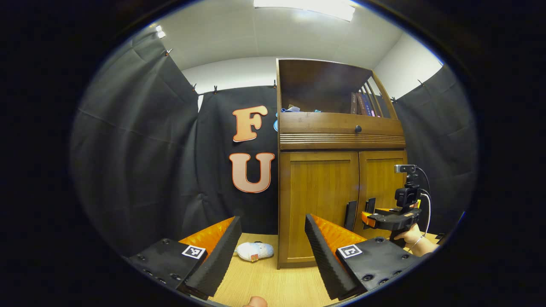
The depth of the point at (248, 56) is 210.3 cm.
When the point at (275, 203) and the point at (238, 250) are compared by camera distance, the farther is the point at (275, 203).
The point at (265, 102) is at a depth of 107.9 cm.
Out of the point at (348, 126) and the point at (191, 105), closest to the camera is the point at (348, 126).
